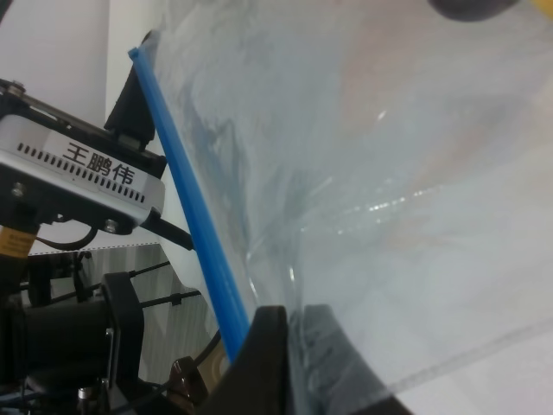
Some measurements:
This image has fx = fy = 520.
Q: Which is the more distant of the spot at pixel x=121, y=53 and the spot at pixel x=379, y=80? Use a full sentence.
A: Of the spot at pixel x=121, y=53 and the spot at pixel x=379, y=80, the one with the larger depth is the spot at pixel x=121, y=53.
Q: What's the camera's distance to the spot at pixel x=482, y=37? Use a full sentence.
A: The camera sees the spot at pixel x=482, y=37 at a depth of 25.0 centimetres.
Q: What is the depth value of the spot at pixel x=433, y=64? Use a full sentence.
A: The distance between the lens and the spot at pixel x=433, y=64 is 27.5 centimetres.
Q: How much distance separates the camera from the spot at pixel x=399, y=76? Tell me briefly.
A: The spot at pixel x=399, y=76 sits 29.3 centimetres from the camera.
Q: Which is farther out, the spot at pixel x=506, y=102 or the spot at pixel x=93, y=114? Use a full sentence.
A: Given the spot at pixel x=506, y=102 and the spot at pixel x=93, y=114, the farther one from the lens is the spot at pixel x=93, y=114.
